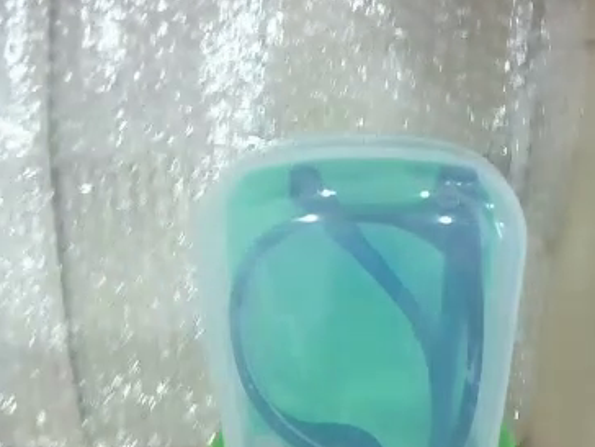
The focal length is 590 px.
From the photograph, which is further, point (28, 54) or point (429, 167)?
point (28, 54)

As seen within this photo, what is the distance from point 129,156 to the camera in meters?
0.26

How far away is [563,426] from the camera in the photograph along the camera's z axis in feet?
0.71

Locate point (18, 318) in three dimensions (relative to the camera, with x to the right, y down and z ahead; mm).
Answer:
(-141, 43, 272)

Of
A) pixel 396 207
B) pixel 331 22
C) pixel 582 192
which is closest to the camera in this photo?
pixel 396 207

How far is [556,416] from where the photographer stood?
0.728 feet

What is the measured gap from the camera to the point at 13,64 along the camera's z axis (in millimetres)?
246

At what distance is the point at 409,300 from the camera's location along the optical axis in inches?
3.96

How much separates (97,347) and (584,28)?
260mm

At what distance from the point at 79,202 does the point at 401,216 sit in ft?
0.66

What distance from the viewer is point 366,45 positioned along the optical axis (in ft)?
0.80

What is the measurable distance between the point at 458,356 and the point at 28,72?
231 mm

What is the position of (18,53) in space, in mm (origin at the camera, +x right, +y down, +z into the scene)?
(-129, -80, 244)

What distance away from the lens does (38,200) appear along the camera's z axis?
260 mm

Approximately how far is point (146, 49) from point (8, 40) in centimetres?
6.8

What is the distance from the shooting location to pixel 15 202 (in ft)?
0.85

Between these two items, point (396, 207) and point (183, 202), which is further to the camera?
point (183, 202)

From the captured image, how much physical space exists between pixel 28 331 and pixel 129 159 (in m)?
0.10

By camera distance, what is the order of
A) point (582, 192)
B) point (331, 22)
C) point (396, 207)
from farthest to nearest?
1. point (331, 22)
2. point (582, 192)
3. point (396, 207)

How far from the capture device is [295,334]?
10.4cm

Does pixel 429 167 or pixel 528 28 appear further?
pixel 528 28

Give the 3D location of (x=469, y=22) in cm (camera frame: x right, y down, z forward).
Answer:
(7.1, -8.7, 23.5)
